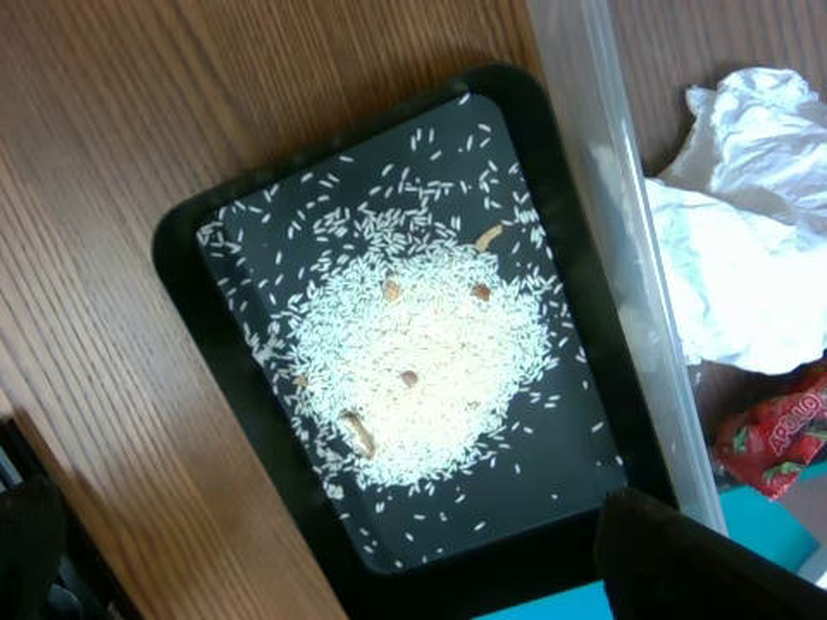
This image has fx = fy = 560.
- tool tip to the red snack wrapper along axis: 15 cm.
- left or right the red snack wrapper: Right.
